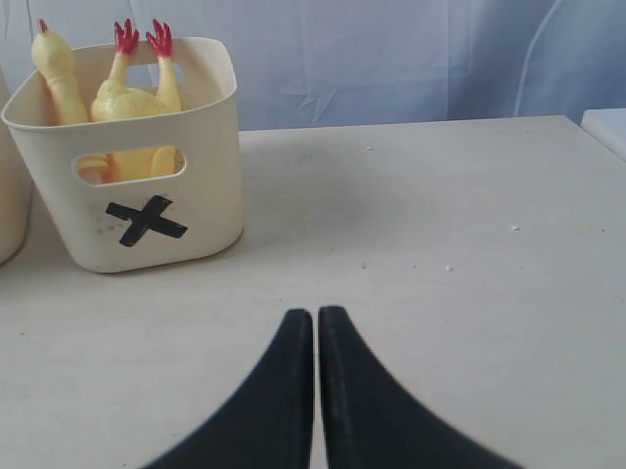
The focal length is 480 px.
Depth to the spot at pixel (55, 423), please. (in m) Around 0.305 metres.
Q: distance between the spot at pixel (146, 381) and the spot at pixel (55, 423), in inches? Close to 2.3 inches.
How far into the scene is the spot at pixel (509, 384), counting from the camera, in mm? Around 318 millimetres.
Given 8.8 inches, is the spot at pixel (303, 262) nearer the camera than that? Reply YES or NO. NO
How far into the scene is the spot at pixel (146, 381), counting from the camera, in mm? Estimated at 330 millimetres.
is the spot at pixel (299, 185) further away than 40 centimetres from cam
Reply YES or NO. YES
